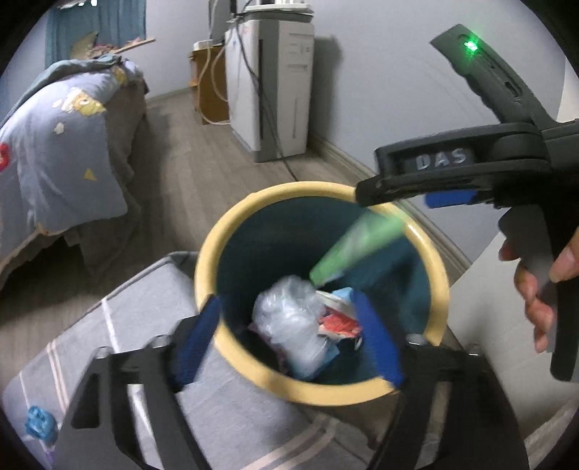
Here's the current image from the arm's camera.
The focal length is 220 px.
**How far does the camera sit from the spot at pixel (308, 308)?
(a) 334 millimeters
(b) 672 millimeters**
(a) 334 millimeters

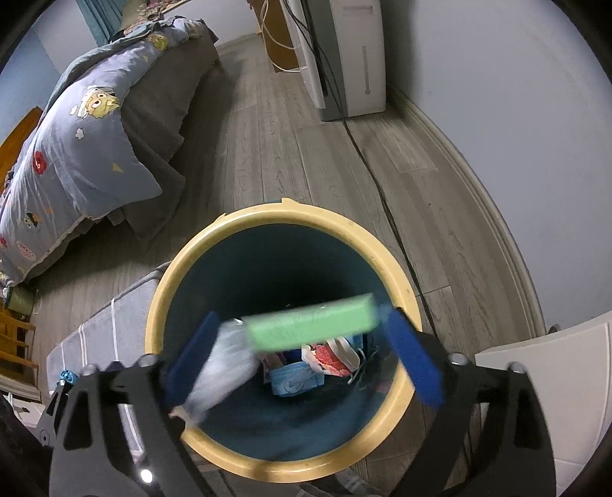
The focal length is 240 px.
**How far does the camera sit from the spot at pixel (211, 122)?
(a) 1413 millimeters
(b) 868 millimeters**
(b) 868 millimeters

